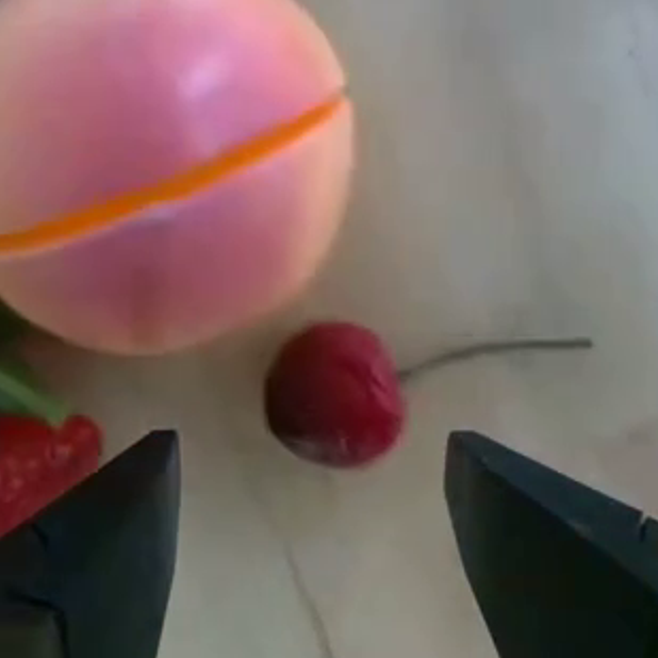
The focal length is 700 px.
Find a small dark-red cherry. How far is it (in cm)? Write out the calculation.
Position in the image: (337, 395)
Endpoints: (335, 322), (335, 467)
Size in the image = 467 - 322 = 145 px
Physical size ~ 2.3 cm
Distance = focal length * physical size / size in the image = 700 * 2.3 / 145 = 11.1 cm
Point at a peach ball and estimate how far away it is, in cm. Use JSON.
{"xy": [145, 152], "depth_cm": 7.3}
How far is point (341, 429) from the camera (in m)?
0.107
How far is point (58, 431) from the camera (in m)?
0.110
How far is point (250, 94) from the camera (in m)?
0.076
